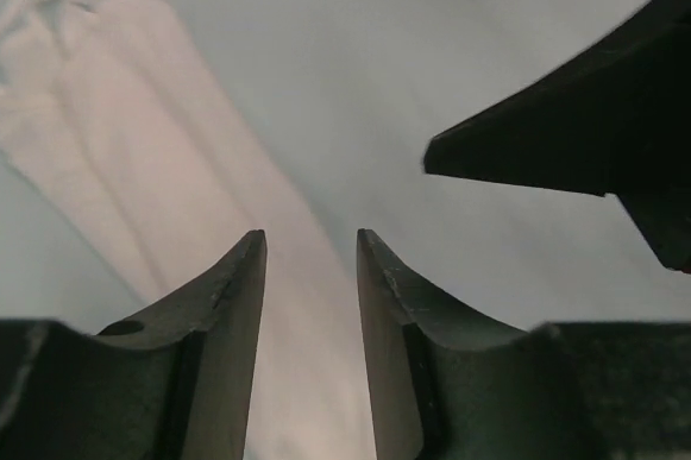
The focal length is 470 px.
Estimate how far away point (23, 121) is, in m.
0.299
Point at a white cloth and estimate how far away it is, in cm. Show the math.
Location: (111, 112)
Opposite edges: (113, 265), (258, 144)
Size in pixels = sqrt((258 - 113)^2 + (265 - 144)^2) = 189 px
Physical size ≈ 12.3 cm
Depth = focal length * physical size / size in pixels = 470 * 12.3 / 189 = 30.6 cm
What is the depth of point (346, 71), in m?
0.375
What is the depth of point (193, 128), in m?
0.322
